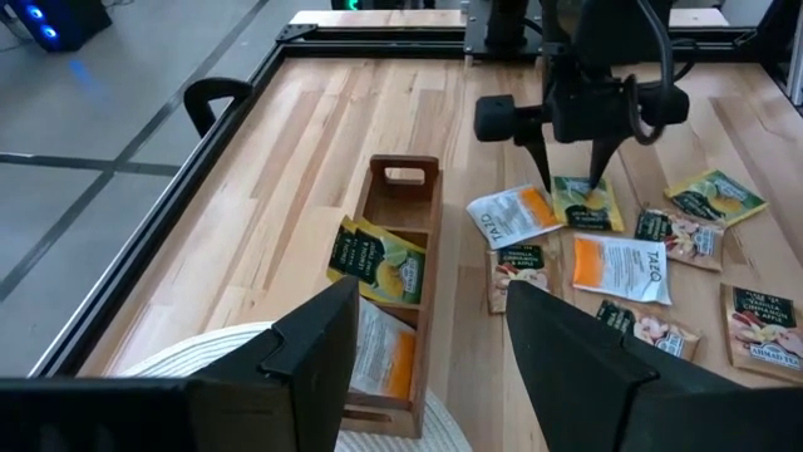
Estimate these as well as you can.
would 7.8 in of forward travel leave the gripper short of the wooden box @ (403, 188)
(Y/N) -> Y
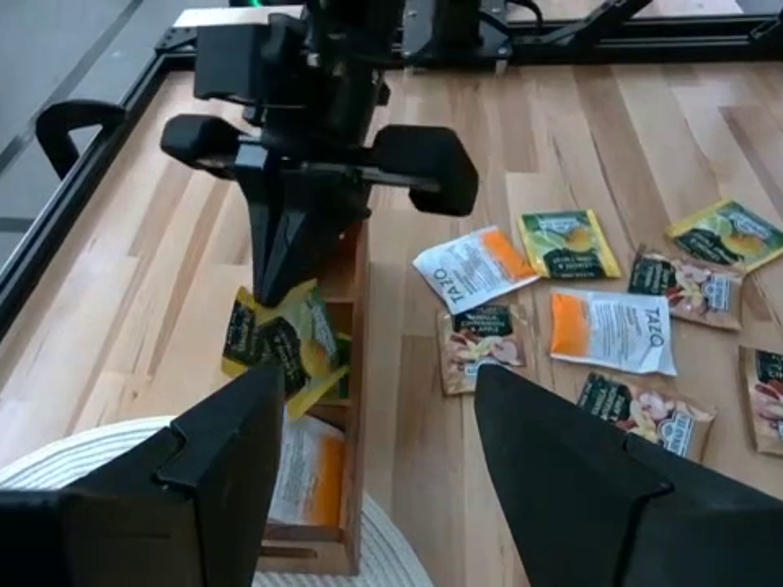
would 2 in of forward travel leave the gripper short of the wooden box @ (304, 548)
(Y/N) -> Y
